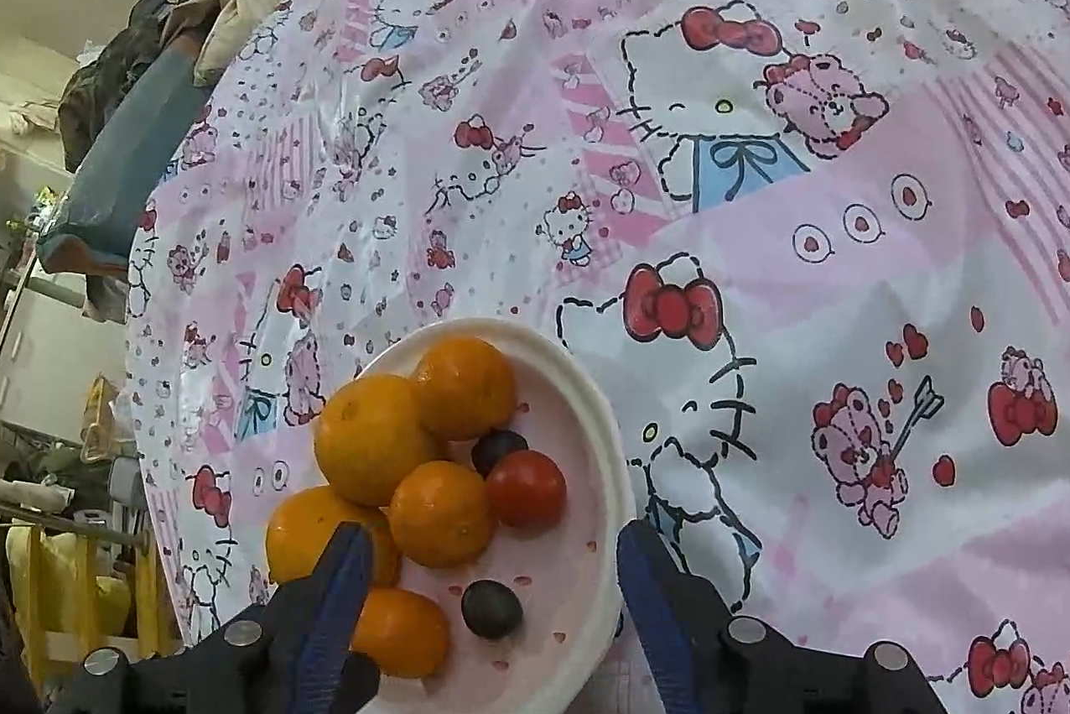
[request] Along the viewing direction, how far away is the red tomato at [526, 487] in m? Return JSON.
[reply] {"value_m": 0.188}
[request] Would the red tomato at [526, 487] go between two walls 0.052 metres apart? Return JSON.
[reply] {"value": true}
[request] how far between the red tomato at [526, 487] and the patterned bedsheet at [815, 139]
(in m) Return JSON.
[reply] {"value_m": 0.180}
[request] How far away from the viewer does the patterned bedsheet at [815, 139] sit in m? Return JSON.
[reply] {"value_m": 0.156}
